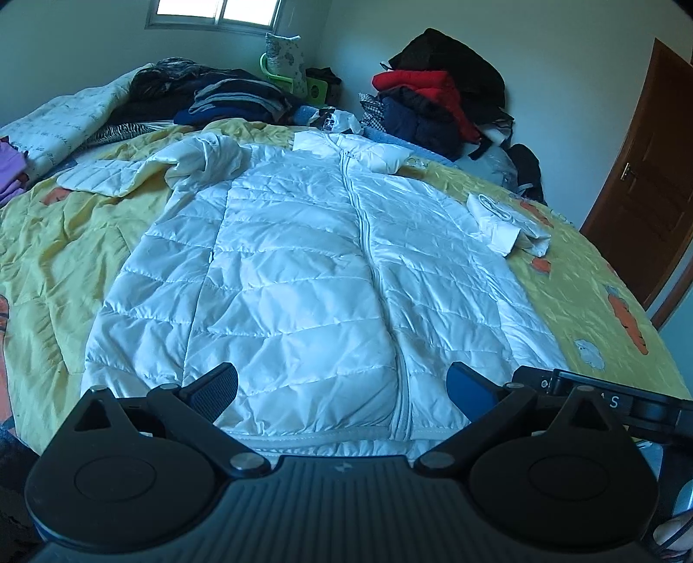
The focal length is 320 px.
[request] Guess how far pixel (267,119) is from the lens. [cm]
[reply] 77.0 centimetres
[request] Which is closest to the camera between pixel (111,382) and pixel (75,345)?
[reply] pixel (111,382)
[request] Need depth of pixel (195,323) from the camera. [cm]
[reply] 24.9 centimetres
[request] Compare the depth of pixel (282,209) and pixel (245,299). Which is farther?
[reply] pixel (282,209)
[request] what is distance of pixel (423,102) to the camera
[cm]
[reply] 149.4 centimetres
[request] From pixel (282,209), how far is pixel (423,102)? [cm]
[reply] 149.3 centimetres
